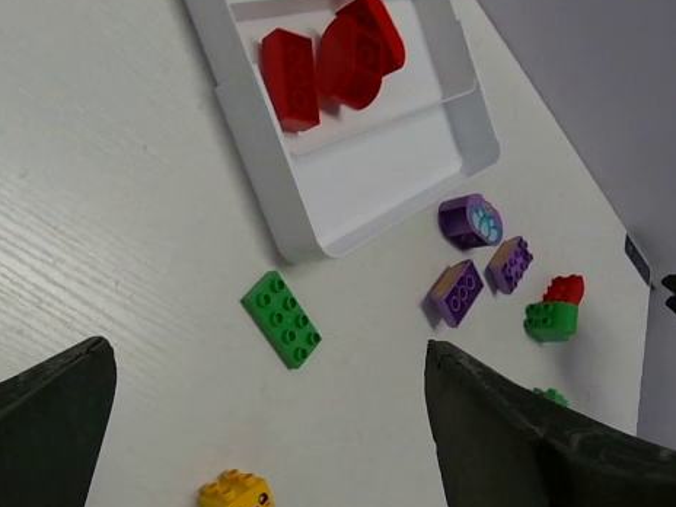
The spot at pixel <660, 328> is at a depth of ninety-seven centimetres.
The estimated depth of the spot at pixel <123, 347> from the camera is thirty-one centimetres.
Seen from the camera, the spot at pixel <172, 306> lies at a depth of thirty-four centimetres.
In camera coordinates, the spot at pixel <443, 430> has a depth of thirteen centimetres.
